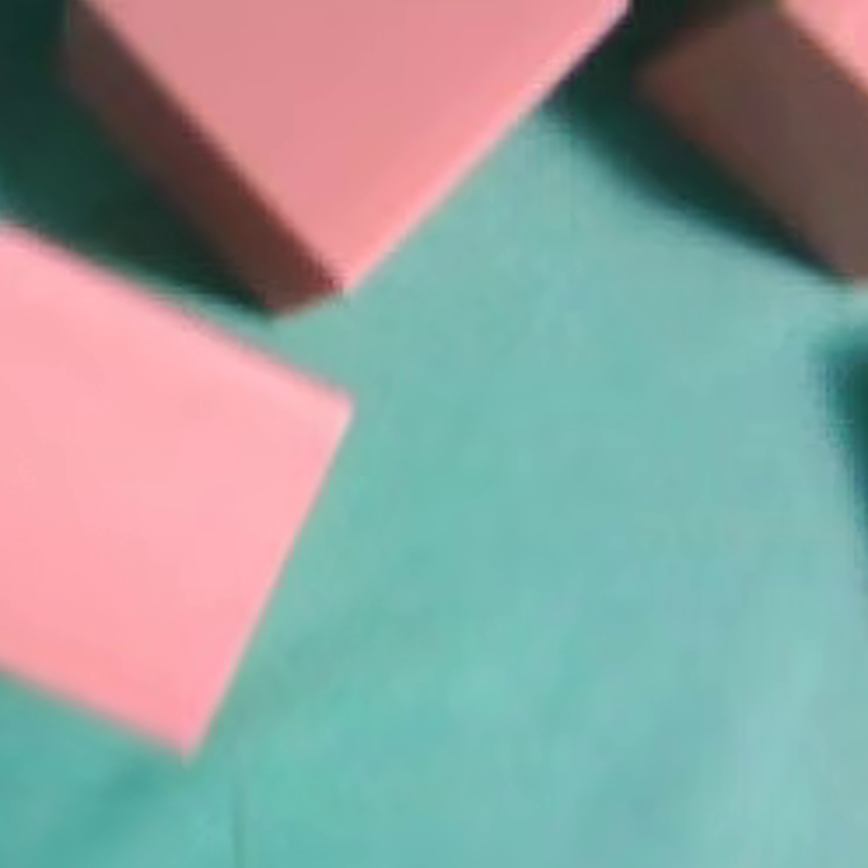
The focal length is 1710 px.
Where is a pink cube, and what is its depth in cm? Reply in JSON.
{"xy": [99, 484], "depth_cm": 12.8}
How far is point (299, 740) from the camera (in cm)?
16.4
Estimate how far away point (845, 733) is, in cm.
17.2
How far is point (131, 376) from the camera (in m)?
0.128
